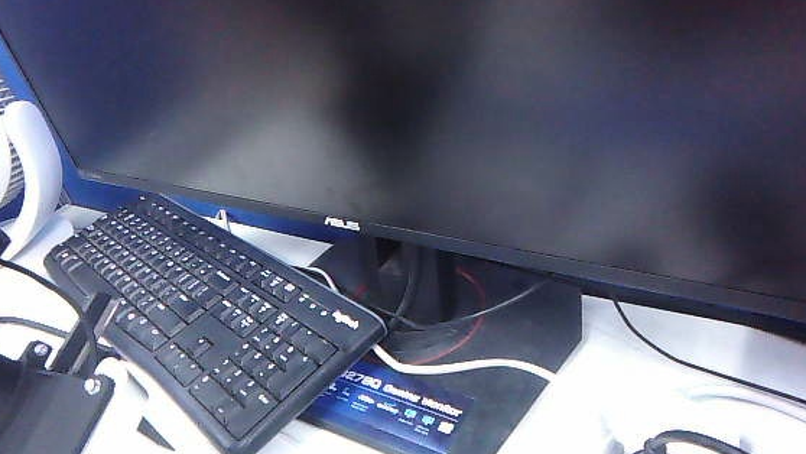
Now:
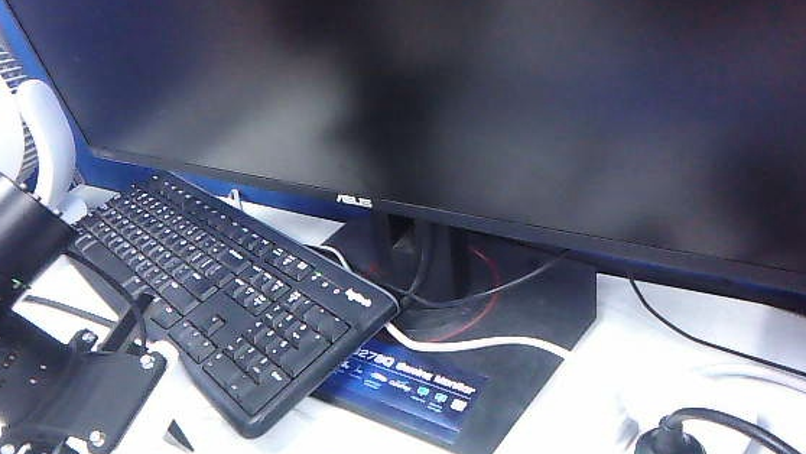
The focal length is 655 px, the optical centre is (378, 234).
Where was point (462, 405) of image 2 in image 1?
[449, 428]
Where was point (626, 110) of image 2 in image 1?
[607, 138]
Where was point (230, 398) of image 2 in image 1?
[216, 421]
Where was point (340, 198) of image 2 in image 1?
[328, 221]
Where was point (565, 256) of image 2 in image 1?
[551, 278]
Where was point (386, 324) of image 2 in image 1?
[373, 346]
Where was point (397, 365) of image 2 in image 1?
[385, 387]
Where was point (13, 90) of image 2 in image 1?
[0, 111]
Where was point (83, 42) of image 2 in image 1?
[72, 65]
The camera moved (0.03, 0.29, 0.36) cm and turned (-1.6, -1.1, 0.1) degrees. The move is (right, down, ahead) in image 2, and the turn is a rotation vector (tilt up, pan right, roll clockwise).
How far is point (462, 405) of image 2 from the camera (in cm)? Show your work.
Match in image 1: (449, 428)
Lens distortion: small
With the camera's turn undone = (449, 428) rotated by (1.6, 1.1, -0.1) degrees = (461, 409)
Disparity in y = 409 − 405 = 4 px, too small to triangulate
Depth by eye ≈ 45.7 cm
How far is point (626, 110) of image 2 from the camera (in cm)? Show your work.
Match in image 1: (607, 138)
Lens distortion: small
With the camera's turn undone = (607, 138) rotated by (1.6, 1.1, -0.1) degrees = (622, 118)
Disparity in y = 118 − 110 = 8 px, too small to triangulate
Depth by eye ≈ 29.8 cm
